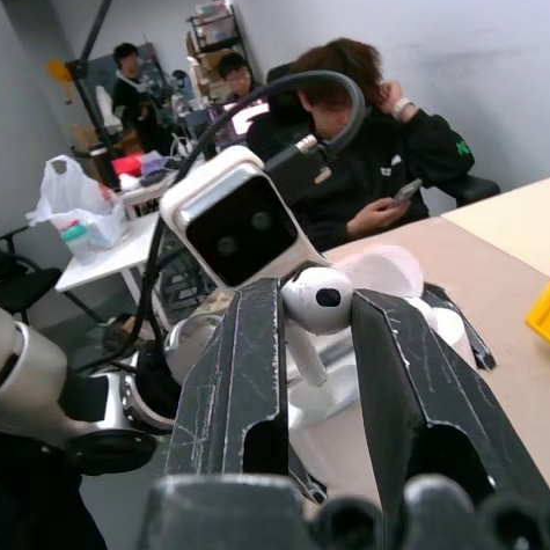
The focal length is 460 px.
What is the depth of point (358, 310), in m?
0.09
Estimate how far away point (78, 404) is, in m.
0.33
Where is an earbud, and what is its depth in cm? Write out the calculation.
Position in the image: (316, 295)
Edge pixels: (317, 268), (317, 334)
Size in the image = 334 - 268 = 66 px
True size ~ 1.5 cm
Distance from the camera = focal length * true size / size in the image = 460 * 1.5 / 66 = 10.5 cm
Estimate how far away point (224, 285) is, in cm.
19.1
